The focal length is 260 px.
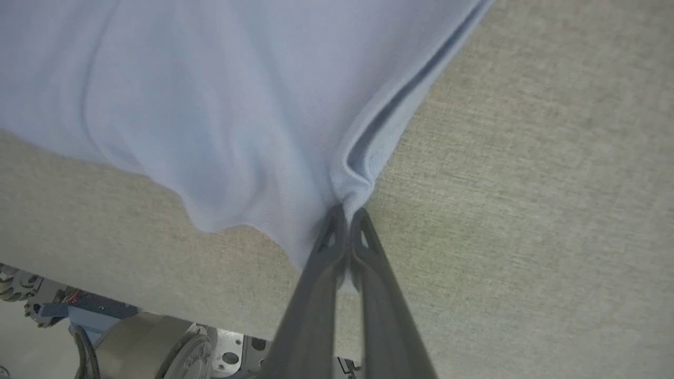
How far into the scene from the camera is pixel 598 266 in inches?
4.03

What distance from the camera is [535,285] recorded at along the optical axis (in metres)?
0.108

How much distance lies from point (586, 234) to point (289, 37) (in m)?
0.130

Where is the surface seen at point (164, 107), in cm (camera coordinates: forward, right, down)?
(9.3, -6.4, -3.0)

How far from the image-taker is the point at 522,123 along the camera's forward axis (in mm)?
87

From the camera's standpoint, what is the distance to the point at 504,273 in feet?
0.352

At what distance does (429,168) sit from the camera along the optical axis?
9.5cm

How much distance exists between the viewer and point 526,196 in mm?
95

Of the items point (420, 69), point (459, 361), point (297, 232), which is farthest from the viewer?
point (459, 361)

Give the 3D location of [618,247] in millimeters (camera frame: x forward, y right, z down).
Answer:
(99, 111, 23)

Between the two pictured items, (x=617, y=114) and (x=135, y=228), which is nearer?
(x=617, y=114)

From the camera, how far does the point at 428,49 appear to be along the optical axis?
7.5cm

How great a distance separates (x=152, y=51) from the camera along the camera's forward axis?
0.283 ft

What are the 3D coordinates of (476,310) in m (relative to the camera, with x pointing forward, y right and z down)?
(0.115, 0.061, 0.055)

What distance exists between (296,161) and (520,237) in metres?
0.091

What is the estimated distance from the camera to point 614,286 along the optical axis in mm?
105

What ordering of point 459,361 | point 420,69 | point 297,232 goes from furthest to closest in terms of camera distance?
point 459,361, point 297,232, point 420,69

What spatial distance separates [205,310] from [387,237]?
10.4 cm

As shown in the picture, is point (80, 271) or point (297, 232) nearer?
point (297, 232)

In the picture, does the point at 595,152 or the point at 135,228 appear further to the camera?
the point at 135,228

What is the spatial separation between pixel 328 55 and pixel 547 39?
6.7 centimetres

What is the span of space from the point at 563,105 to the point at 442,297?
0.281 feet

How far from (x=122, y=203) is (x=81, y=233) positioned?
0.109 feet
